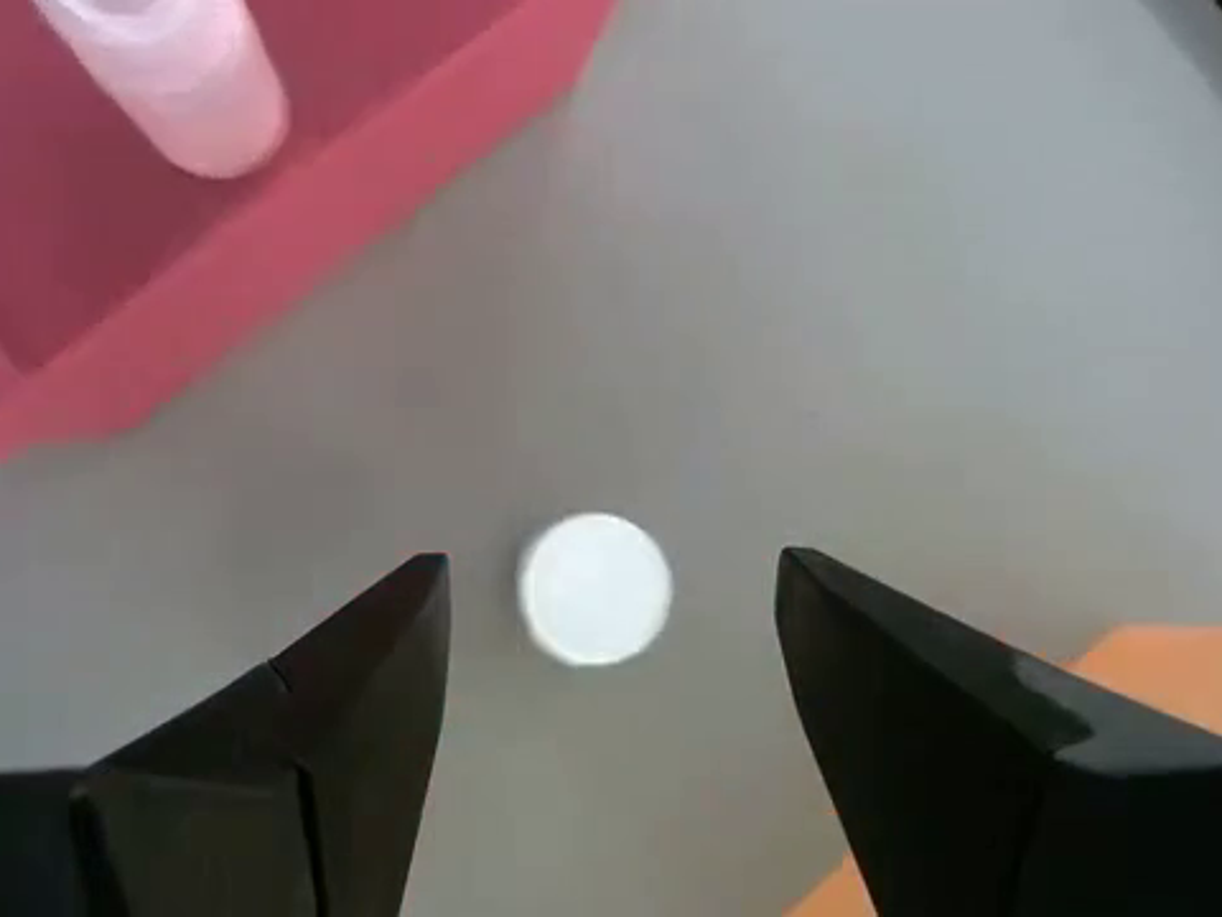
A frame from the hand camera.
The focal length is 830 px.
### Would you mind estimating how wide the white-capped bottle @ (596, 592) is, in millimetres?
38 mm

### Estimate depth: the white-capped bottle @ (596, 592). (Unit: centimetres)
20.3 cm

